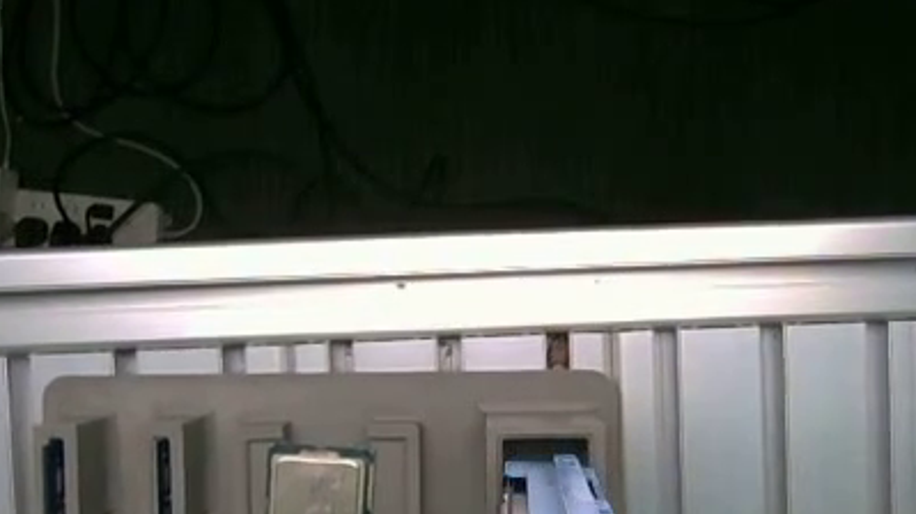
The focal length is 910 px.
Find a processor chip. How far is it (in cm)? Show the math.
Pixel: (320, 487)
Edges: (269, 496), (368, 502)
Apparent span = √((368 − 269)² + (502 − 496)²) = 99 px
Real span ≈ 3.4 cm
Distance = focal length × real span ÷ apparent span = 910 × 3.4 ÷ 99 = 31.3 cm
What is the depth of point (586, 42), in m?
1.169
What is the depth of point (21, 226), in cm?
114.6
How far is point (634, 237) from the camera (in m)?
0.337
